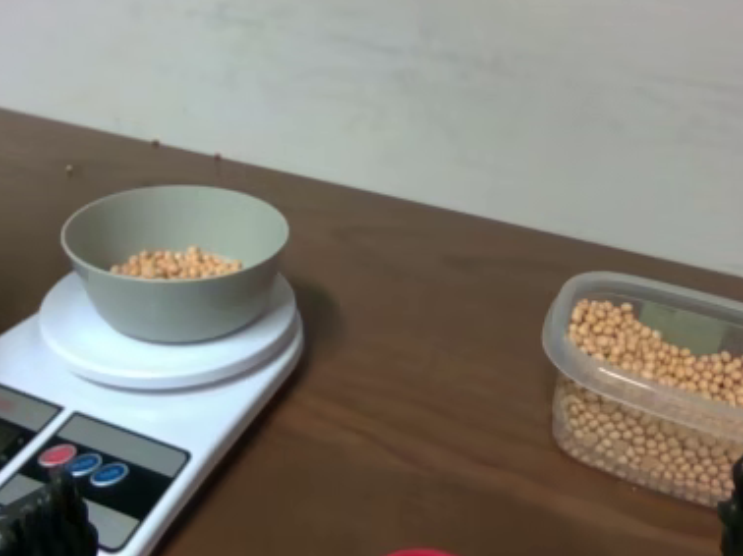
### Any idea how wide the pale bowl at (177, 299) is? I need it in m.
Close to 0.097 metres.

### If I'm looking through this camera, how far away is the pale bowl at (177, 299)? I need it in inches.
Its depth is about 12.1 inches.

